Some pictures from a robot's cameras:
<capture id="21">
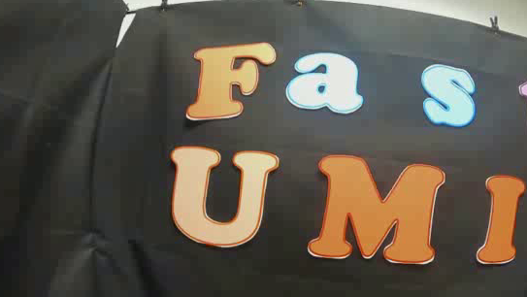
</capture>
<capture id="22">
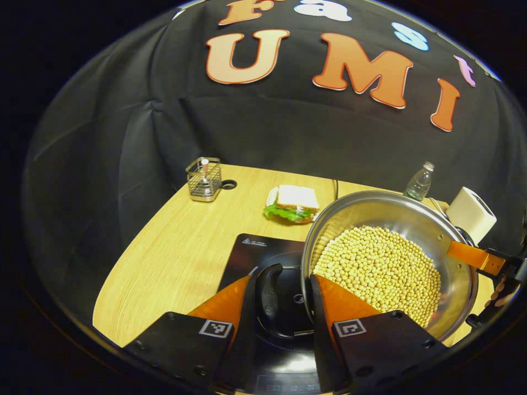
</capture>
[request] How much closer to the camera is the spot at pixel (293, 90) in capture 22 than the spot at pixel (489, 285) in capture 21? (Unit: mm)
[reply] 144mm.
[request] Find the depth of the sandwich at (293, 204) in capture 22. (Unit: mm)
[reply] 391mm.
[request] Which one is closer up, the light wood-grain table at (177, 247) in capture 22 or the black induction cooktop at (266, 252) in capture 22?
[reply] The black induction cooktop.
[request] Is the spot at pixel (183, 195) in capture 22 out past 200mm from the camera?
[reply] Yes.
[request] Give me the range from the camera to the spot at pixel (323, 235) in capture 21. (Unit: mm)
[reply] 792mm.
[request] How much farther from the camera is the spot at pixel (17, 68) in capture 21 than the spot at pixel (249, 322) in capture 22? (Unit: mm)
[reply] 536mm.
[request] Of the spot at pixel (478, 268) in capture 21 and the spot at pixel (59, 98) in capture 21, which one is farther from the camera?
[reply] The spot at pixel (59, 98) in capture 21.
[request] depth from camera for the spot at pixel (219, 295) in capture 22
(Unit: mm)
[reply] 98mm.
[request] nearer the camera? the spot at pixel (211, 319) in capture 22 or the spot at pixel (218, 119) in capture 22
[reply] The spot at pixel (211, 319) in capture 22.
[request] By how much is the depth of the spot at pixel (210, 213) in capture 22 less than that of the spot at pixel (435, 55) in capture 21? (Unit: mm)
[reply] 506mm.
